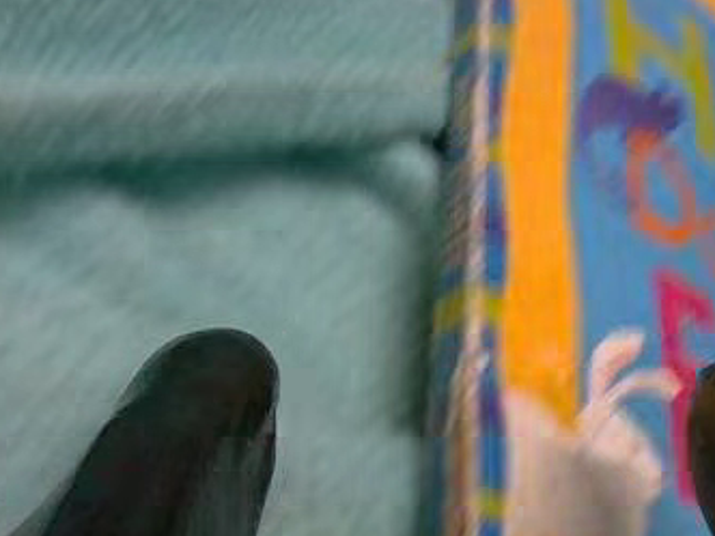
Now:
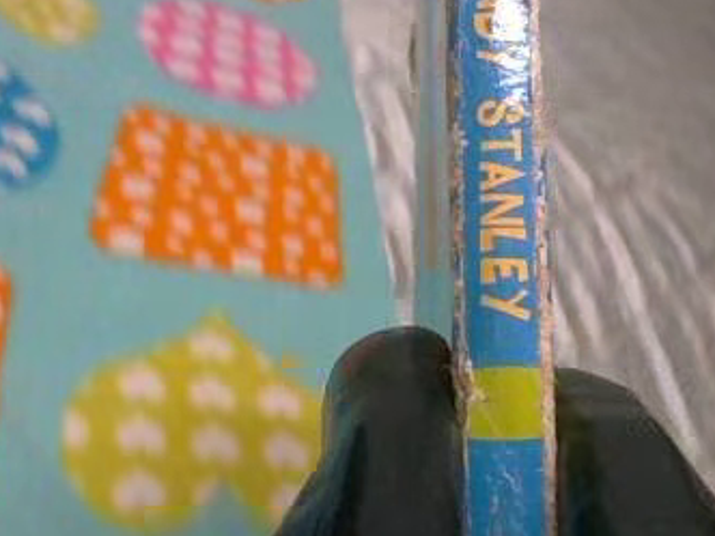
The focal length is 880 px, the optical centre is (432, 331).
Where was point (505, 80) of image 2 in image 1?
moved
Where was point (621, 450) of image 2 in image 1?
on the gripper
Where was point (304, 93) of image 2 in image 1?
out of view
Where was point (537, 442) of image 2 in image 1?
moved
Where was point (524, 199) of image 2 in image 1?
moved
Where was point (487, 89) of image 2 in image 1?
moved
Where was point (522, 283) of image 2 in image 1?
moved
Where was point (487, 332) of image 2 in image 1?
moved
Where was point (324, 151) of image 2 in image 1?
out of view
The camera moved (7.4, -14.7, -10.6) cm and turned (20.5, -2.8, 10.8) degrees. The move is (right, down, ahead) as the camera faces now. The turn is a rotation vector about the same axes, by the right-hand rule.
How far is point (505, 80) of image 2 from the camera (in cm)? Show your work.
In image 1: it moved, so can't triangulate
Depth ~ 8.3 cm
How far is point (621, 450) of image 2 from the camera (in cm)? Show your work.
In image 1: it moves with the camera, so can't triangulate
Depth ~ 7.1 cm
